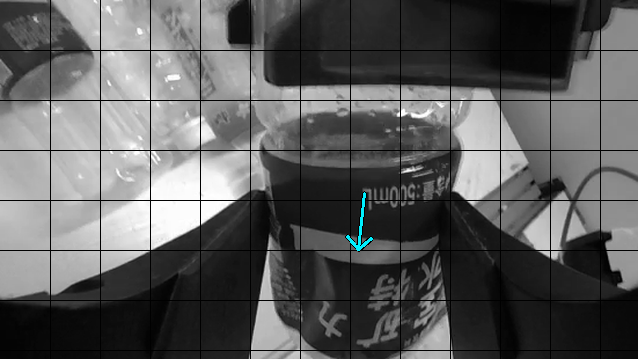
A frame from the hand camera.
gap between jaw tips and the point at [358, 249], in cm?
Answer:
2.3
